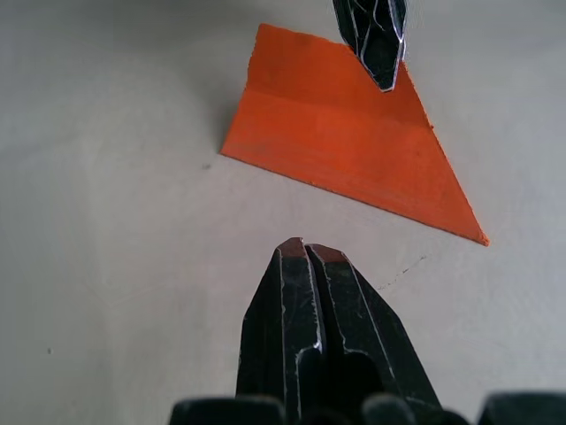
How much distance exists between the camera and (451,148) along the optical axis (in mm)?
200

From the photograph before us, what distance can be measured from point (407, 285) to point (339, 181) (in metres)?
0.064

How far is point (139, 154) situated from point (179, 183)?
0.034m

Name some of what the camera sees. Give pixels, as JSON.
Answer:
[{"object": "paper", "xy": [345, 141]}]

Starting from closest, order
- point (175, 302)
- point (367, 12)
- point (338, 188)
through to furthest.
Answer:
point (367, 12) → point (175, 302) → point (338, 188)

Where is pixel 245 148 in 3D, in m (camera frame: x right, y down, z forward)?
(-0.022, -0.035, 0.198)

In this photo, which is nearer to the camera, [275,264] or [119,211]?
[275,264]

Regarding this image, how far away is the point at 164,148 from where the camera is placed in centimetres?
20.3

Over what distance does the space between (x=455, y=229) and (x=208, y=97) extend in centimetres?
16.4

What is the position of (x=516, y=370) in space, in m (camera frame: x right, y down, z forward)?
(0.101, 0.069, 0.148)

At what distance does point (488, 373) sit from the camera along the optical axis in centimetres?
14.7

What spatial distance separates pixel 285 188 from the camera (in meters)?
0.189

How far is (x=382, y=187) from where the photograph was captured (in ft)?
0.618

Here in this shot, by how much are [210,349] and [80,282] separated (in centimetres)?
7.2

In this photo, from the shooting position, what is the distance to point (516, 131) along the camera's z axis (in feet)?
0.680

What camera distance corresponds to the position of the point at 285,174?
19.2 cm

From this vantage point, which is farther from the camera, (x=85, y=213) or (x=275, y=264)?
(x=85, y=213)

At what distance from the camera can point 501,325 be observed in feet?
0.513
